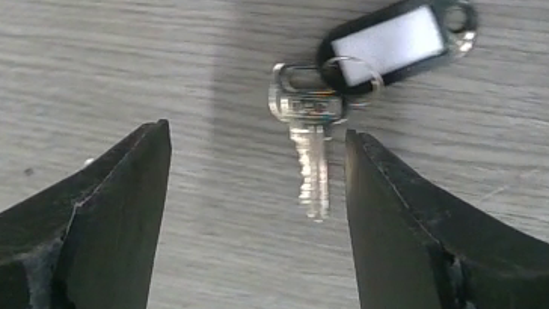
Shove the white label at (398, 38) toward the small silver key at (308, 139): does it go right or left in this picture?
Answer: left
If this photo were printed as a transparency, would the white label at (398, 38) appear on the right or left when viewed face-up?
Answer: right
